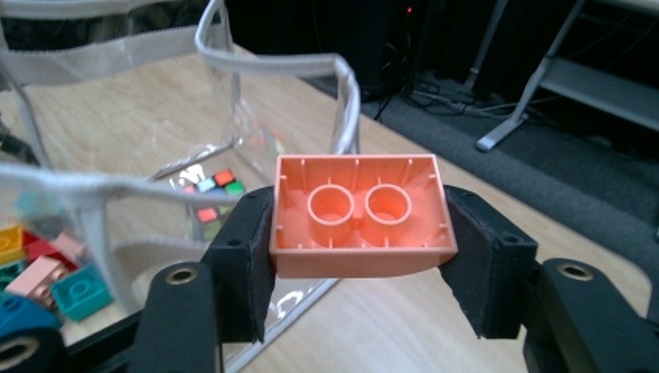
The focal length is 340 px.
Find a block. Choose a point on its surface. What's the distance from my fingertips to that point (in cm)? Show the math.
Where the fingertips would meet: at (355, 212), depth: about 11.2 cm
Block: at (81, 294), depth: about 27.1 cm
Ahead = object depth - fingertip depth = 27.1 - 11.2 = 15.9 cm
Right of the fingertips: about -20.9 cm
Down from the fingertips: about 7.8 cm
Distance = sqrt(ahead^2 + right^2 + down^2) = sqrt(15.9^2 + (-20.9)^2 + 7.8^2) = 27.4 cm
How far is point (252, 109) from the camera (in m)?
0.527
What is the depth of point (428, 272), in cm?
34.5
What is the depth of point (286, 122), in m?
0.514
